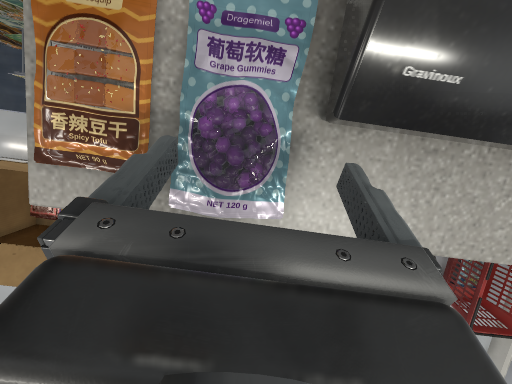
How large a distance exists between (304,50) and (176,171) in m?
0.15

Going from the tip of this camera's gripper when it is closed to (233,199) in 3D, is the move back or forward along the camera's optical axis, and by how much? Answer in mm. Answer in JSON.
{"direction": "forward", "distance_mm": 52}

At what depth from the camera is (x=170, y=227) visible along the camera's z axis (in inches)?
2.85

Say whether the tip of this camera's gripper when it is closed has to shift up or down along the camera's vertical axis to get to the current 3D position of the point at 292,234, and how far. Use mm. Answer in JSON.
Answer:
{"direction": "down", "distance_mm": 34}

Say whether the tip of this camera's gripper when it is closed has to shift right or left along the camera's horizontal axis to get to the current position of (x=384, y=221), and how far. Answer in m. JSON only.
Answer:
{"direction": "right", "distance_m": 0.057}

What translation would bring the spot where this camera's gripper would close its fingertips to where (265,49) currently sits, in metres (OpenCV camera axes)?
(0.005, -0.100, 0.039)

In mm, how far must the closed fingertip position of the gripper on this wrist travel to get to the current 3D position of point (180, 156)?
84

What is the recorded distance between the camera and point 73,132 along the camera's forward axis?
22.5 centimetres

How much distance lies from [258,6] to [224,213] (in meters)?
0.18

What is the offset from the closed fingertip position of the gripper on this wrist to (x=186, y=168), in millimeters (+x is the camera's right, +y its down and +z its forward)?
(-64, -1, 47)

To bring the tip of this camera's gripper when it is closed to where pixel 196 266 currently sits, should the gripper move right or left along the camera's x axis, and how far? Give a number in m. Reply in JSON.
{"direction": "left", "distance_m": 0.019}

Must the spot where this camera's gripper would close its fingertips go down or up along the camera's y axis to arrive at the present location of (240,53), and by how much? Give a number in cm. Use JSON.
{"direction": "up", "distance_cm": 9.8}

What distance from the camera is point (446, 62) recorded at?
0.17m

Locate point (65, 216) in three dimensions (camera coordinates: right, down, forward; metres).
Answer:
(-0.066, 0.009, 0.083)

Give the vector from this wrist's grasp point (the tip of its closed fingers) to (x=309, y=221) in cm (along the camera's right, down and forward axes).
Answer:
(5.5, 5.2, 9.9)

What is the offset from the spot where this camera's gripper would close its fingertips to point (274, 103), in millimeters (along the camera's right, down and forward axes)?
(13, -55, 41)

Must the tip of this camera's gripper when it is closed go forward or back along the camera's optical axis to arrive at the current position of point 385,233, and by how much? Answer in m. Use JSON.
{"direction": "back", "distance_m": 0.058}

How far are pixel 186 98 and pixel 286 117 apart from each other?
0.09 meters

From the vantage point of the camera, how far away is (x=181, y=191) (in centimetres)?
21.5

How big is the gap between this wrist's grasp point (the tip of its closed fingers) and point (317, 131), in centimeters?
10.9
